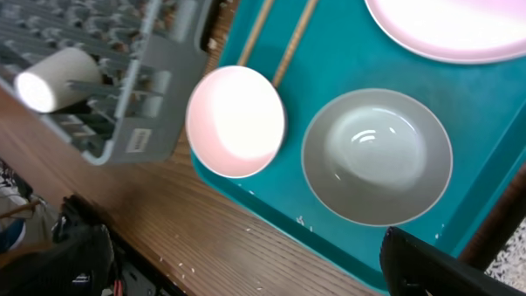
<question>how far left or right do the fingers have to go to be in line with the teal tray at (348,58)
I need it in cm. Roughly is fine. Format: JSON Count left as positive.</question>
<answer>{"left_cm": -11}</answer>
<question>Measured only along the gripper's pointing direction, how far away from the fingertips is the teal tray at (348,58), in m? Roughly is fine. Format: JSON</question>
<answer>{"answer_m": 0.23}</answer>
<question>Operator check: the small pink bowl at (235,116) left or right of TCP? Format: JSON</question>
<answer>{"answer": "left"}</answer>
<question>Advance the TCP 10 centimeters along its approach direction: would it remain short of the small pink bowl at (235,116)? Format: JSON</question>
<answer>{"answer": true}</answer>
